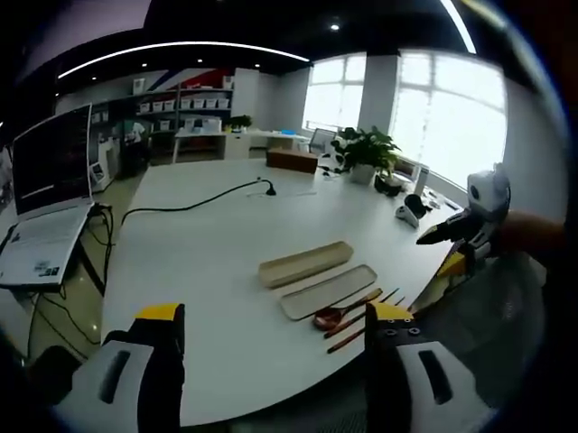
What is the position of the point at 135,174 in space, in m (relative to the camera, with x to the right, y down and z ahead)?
(-3.146, -0.943, 3.038)

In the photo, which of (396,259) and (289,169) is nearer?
(396,259)

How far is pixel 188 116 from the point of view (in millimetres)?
4357

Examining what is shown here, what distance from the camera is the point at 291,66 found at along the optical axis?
4.172m

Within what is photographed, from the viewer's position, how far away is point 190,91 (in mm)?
4013

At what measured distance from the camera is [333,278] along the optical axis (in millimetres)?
376

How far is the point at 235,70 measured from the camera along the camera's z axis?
4141 mm

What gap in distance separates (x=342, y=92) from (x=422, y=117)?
1.873 m

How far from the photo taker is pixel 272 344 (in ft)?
0.797

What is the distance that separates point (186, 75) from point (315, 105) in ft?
12.564

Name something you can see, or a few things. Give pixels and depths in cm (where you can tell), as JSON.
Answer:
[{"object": "beige cutlery case", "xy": [305, 263], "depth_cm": 40.0}, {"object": "small microphone", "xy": [271, 190], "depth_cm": 72.8}, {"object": "white table", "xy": [208, 271], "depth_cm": 35.5}, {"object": "potted plant", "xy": [366, 149], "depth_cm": 94.1}, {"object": "monitor", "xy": [50, 162]}, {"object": "wooden spoon", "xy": [339, 315], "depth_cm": 29.5}]

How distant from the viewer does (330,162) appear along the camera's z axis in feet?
4.401

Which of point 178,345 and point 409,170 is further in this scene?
point 409,170

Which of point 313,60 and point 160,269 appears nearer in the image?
point 160,269

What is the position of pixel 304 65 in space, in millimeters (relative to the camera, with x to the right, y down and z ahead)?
(483, -3917, 3693)

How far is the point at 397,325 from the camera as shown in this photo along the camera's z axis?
0.251 feet

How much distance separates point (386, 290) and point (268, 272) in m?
0.254

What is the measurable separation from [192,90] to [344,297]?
589.4 cm
